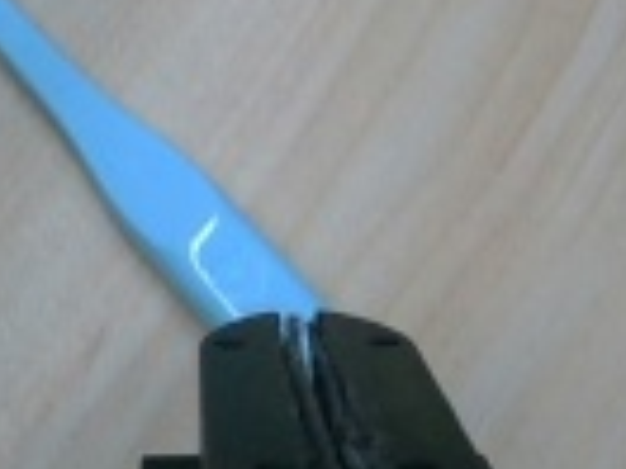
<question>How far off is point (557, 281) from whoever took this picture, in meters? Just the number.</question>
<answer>0.132</answer>
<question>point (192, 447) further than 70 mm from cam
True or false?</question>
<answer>true</answer>
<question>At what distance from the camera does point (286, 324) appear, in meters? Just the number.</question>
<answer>0.110</answer>
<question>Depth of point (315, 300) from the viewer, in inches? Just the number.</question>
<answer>5.0</answer>
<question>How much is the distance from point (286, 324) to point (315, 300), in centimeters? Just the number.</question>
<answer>1.7</answer>
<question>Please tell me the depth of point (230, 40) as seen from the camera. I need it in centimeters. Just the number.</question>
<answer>14.0</answer>
